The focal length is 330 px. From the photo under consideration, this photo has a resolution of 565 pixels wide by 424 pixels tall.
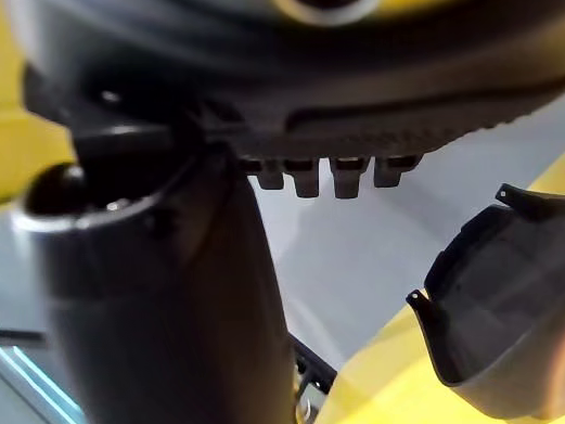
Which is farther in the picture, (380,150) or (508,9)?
(380,150)

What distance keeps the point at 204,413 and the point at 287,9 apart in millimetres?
67

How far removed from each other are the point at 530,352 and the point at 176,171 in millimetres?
181

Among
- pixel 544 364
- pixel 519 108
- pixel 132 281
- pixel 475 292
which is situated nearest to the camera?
pixel 132 281

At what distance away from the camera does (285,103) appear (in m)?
0.059

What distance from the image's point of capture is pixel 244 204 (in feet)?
0.200

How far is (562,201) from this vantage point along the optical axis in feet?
0.711

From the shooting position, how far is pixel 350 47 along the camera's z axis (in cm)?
5.0

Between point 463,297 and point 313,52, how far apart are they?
306mm

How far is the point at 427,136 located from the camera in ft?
0.242

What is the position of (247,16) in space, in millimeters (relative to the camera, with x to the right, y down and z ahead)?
(-5, -28, 48)

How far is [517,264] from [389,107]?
0.257m

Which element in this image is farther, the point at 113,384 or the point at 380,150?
the point at 380,150

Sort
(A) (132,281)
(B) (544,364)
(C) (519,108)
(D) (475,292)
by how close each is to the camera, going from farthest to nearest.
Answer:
(D) (475,292)
(B) (544,364)
(C) (519,108)
(A) (132,281)

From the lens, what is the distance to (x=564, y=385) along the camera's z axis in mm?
139

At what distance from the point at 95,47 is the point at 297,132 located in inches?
1.45

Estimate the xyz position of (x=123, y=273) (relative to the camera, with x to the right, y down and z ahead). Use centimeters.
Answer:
(-2.1, 0.8, 4.4)

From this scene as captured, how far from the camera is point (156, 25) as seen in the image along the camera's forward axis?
5.0cm

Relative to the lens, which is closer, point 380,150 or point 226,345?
point 226,345

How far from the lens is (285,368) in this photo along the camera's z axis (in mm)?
73

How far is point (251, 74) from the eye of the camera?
0.053 m

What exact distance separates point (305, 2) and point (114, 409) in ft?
0.222

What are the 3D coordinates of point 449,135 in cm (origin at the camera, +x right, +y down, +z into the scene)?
(3.8, -1.8, 7.5)
